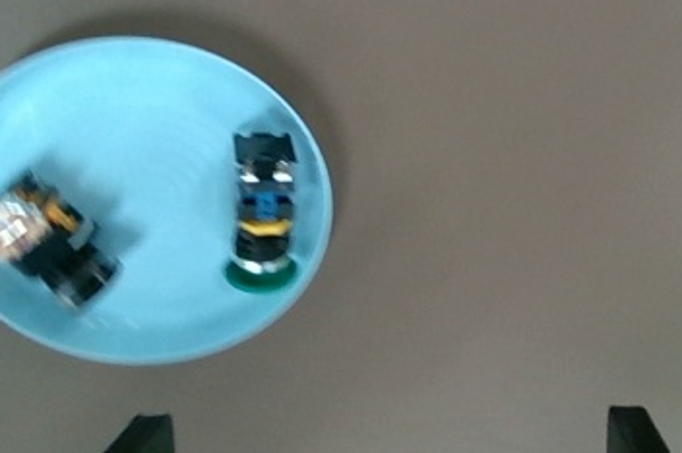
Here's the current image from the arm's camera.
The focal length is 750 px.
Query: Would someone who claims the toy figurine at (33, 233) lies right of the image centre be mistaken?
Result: yes
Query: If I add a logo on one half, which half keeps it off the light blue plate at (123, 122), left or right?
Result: right
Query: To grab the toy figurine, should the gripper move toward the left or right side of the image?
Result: left
